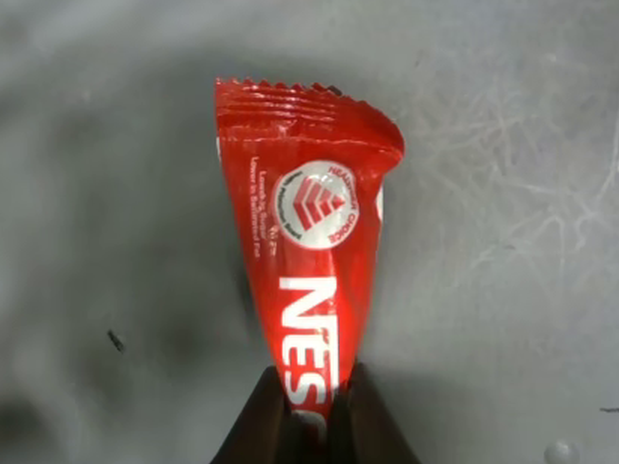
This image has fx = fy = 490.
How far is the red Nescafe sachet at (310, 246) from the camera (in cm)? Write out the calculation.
Physical span ~ 5.5 cm
Edges: (310, 87), (310, 421)
Span in pixels = 421 - 87 = 334 px
Distance from the camera = focal length * physical span / span in pixels = 490 * 5.5 / 334 = 8.1 cm
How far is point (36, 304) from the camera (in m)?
0.103
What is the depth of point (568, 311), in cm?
9.5
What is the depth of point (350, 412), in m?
0.075
